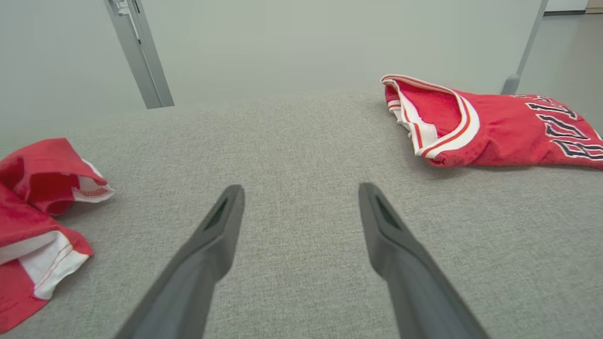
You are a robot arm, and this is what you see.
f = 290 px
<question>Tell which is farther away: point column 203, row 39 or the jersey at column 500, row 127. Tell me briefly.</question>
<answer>That's point column 203, row 39.</answer>
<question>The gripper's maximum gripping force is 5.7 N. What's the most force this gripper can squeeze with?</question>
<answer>5.7 N</answer>
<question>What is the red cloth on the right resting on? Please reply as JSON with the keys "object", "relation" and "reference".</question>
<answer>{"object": "red cloth on the right", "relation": "on", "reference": "grey textured surface"}</answer>
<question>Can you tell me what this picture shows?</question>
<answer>Two pieces of red fabric with white trim lie on a grey textured surface, one at the left and one at the upper right, with a dark two-fingered gripper reaching in from the bottom.</answer>
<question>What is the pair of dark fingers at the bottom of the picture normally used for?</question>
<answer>They are normally used for gripping and picking things up.</answer>
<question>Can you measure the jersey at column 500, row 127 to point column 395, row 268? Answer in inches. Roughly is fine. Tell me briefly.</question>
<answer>approx 11 in</answer>
